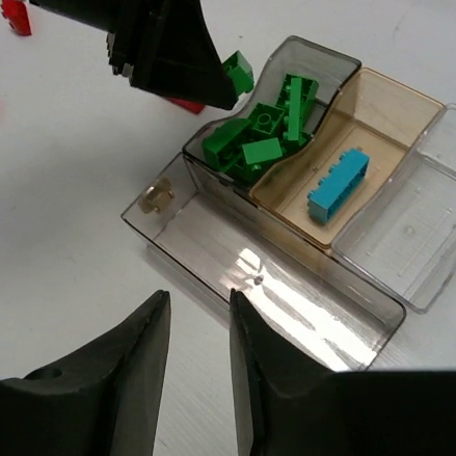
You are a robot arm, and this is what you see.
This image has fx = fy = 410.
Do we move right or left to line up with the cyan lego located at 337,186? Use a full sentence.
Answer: To grasp the cyan lego located at 337,186, the jaws have to slide right.
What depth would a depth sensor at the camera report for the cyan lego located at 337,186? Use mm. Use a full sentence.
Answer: The camera is separated from the cyan lego located at 337,186 by 353 millimetres.
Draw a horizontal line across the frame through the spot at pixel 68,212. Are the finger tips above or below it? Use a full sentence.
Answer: The finger tips appear below the spot at pixel 68,212 in the frame.
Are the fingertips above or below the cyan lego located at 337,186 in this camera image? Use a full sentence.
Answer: The fingertips appear below the cyan lego located at 337,186 in the camera image.
